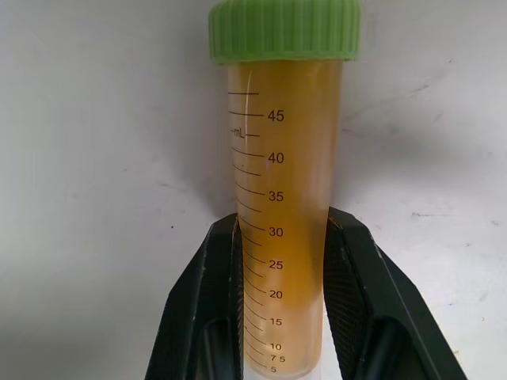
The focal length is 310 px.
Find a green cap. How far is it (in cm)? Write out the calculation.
Pixel: (250, 31)
Edges: (209, 31), (359, 31)
Apparent size = 359 − 209 = 150 px
Actual size ≈ 3.1 cm
Depth = focal length × actual size / apparent size = 310 × 3.1 / 150 = 6.4 cm
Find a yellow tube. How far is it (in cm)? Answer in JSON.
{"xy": [283, 102], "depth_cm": 6.6}
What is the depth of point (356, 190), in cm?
9.5
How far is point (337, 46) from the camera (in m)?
0.06
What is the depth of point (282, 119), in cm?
6.7
